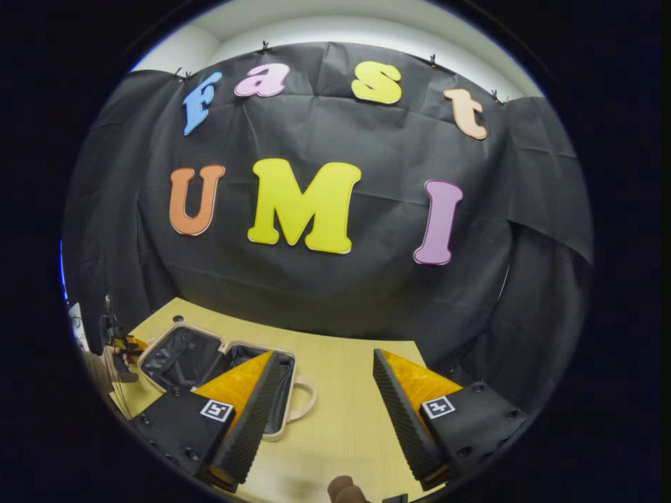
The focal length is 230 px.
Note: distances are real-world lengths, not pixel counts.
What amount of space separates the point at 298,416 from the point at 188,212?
86.6 cm

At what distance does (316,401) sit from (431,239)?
0.670 m

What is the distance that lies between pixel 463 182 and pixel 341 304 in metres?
0.659

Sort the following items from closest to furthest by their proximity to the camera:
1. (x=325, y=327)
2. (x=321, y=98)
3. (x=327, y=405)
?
(x=327, y=405) → (x=321, y=98) → (x=325, y=327)

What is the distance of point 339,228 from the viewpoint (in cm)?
72.7

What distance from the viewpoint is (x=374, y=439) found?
360 millimetres

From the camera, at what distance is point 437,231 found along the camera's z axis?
0.725m

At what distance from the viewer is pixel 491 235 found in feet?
2.446

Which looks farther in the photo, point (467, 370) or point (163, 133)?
point (467, 370)

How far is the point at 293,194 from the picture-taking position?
27.55 inches

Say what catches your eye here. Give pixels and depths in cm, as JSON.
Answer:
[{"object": "suitcase", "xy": [186, 356], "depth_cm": 47.2}]

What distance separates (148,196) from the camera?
0.730 meters

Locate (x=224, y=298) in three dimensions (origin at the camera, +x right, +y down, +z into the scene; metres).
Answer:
(-0.438, 0.203, 0.811)

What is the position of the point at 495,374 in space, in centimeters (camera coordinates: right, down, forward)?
(77.1, 61.9, 72.7)

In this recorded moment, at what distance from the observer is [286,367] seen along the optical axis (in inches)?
22.03

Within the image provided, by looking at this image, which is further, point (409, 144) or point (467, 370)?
point (467, 370)

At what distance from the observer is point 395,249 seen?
73.8cm

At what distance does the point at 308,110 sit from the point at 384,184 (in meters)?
0.386
